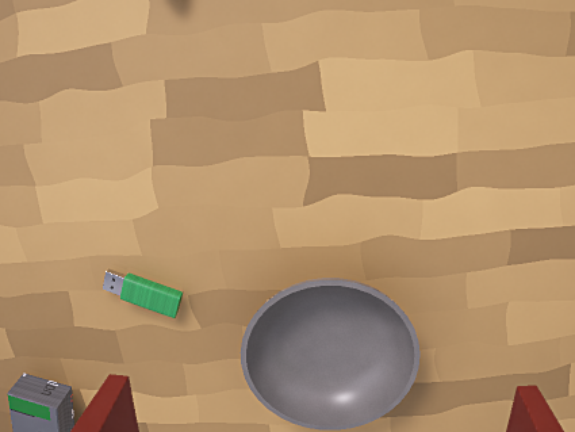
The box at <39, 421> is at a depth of 33 cm.
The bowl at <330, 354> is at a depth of 32 cm.
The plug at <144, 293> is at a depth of 31 cm.
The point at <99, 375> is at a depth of 34 cm.
